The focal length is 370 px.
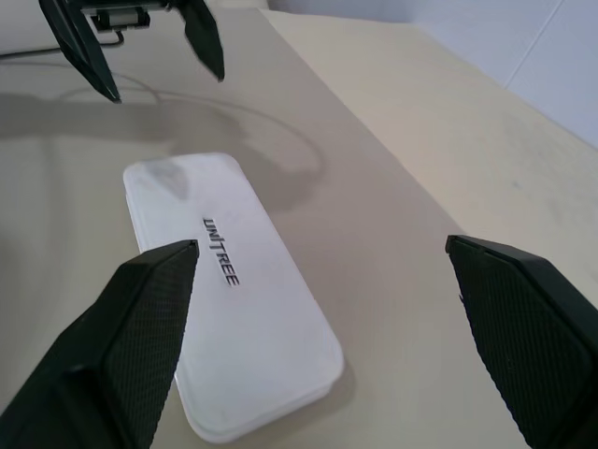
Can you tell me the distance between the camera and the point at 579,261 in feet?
1.15

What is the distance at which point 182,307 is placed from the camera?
89 mm

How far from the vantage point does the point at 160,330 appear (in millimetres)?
74

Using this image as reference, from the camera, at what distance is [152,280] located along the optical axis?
7.2 centimetres

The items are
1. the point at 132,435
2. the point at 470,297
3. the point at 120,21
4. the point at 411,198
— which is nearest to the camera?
the point at 132,435

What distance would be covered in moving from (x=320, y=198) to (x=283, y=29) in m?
0.40

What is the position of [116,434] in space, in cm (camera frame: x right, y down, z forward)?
(-2.9, 3.5, 6.0)

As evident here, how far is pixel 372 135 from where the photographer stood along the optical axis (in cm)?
42.4

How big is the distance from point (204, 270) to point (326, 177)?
15.4cm

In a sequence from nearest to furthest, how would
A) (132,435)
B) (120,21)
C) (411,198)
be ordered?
(132,435)
(120,21)
(411,198)

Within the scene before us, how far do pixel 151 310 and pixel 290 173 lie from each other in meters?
0.27

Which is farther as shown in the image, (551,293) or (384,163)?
(384,163)

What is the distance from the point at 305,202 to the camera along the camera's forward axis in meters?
0.31

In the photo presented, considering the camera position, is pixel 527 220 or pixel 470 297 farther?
pixel 527 220

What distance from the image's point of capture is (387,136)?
42.9 cm

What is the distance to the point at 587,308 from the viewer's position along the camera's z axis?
63 mm

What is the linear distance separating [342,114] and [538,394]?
409 millimetres

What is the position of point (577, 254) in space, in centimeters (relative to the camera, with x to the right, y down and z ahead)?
(28.0, 3.1, 35.6)

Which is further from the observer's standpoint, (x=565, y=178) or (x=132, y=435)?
(x=565, y=178)

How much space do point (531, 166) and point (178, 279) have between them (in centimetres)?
50.2

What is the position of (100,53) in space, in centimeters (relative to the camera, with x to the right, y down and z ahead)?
(-10.7, -9.4, 20.2)

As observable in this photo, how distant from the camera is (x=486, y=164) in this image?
17.27 inches

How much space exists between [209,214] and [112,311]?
217 millimetres
